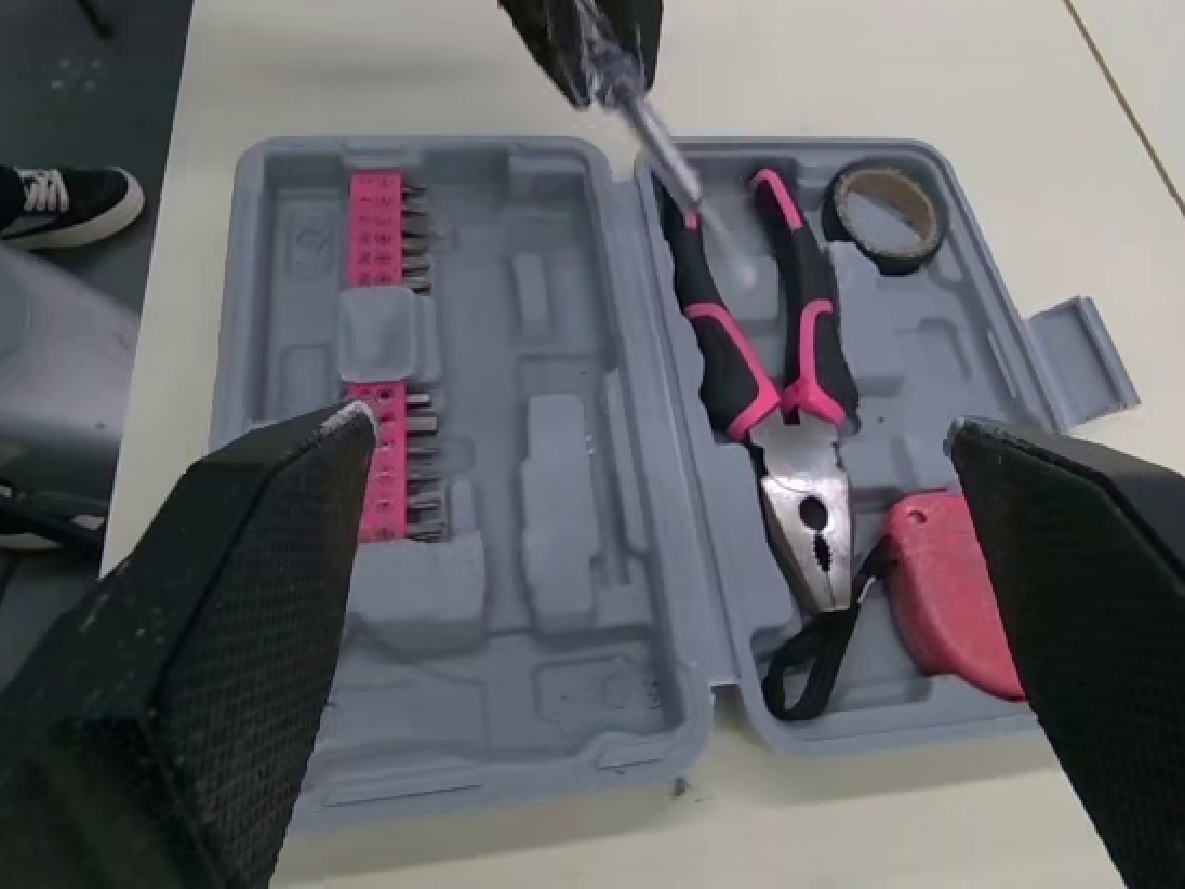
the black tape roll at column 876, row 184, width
roughly 42 millimeters
